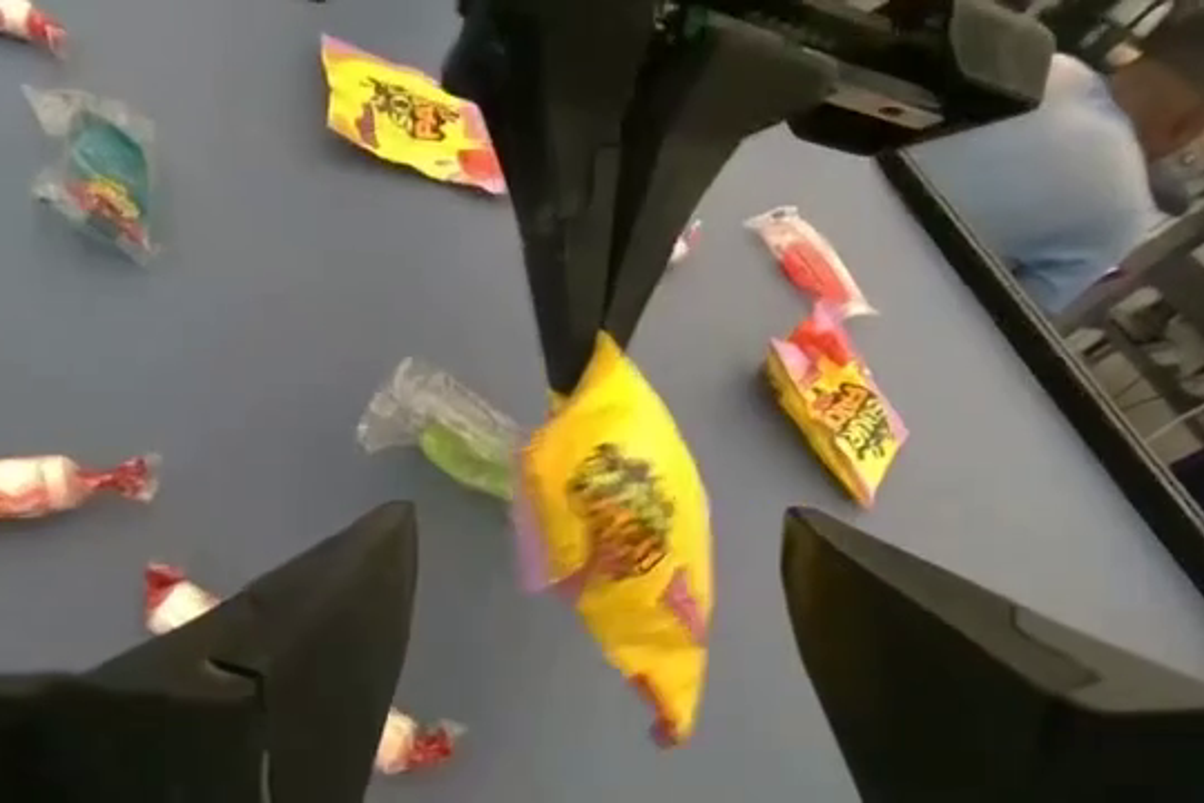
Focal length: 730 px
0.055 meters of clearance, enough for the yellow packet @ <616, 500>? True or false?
true
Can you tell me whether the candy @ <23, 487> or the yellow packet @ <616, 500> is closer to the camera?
yellow packet
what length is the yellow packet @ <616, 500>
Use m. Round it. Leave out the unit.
0.07
